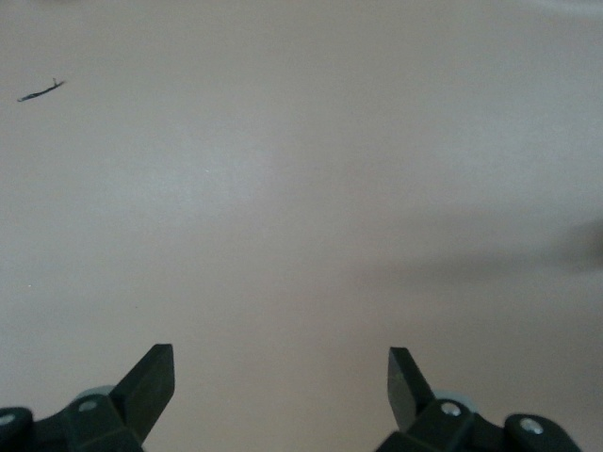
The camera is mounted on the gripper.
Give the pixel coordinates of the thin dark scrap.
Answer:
[40, 93]
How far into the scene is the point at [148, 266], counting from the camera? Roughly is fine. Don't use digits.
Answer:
Sixty-three centimetres
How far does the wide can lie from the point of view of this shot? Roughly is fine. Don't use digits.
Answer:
Wide can not found
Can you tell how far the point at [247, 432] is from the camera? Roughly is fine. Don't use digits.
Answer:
Sixty-five centimetres
